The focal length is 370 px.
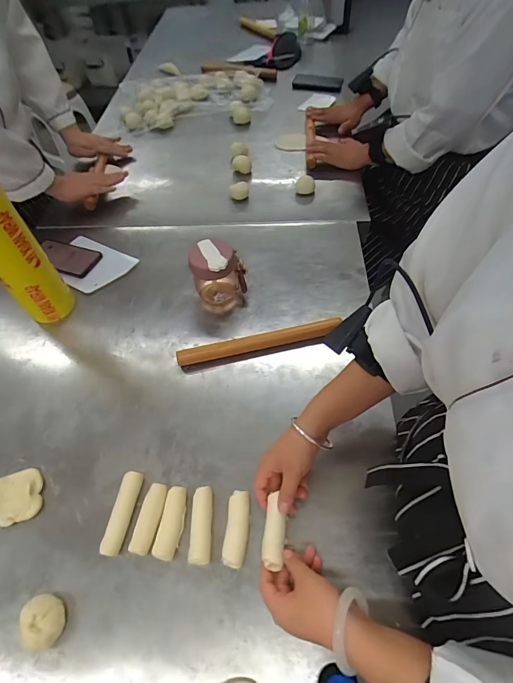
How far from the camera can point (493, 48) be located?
653 millimetres

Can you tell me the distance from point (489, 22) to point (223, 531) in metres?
0.926

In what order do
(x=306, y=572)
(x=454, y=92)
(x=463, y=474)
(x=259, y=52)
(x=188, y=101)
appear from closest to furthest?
(x=463, y=474) < (x=306, y=572) < (x=454, y=92) < (x=188, y=101) < (x=259, y=52)

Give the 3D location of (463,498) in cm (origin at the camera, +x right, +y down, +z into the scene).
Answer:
(13.6, 10.3, 24.2)

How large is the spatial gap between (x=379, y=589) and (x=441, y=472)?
0.691 ft

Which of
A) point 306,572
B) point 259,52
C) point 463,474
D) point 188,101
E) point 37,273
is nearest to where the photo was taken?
point 463,474

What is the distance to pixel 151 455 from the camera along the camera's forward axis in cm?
54.0

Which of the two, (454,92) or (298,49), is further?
(298,49)

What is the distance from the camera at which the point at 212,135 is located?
3.647 feet

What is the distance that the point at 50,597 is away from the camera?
1.440ft

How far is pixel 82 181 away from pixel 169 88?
1.648 feet

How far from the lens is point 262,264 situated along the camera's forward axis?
29.61 inches

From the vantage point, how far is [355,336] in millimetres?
456

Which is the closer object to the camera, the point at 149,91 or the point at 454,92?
the point at 454,92

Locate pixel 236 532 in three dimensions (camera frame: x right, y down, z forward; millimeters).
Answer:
(-26, 244, 472)

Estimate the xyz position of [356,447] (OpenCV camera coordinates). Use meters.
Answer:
(0.168, 0.179, 0.621)

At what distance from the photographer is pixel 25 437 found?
57.2cm

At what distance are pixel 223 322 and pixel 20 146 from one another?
52.2 cm

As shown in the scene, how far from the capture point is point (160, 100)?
1.095 meters

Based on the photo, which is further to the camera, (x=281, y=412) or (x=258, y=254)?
(x=258, y=254)

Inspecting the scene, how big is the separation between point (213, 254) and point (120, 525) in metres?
0.427

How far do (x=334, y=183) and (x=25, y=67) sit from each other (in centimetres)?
78.0

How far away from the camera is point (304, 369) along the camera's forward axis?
612 millimetres
